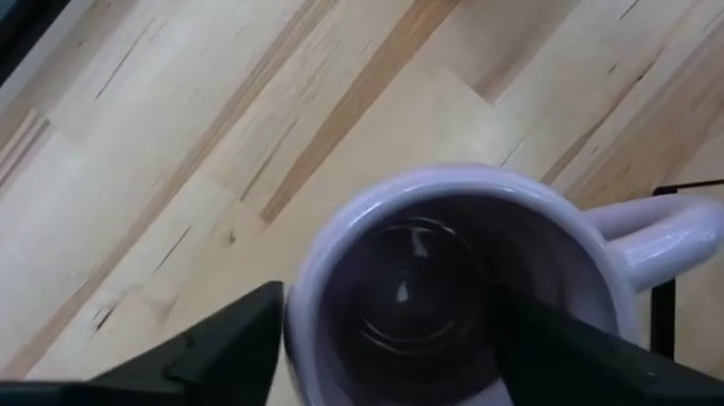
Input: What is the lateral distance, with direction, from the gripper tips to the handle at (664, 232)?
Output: Close to 63 millimeters right.
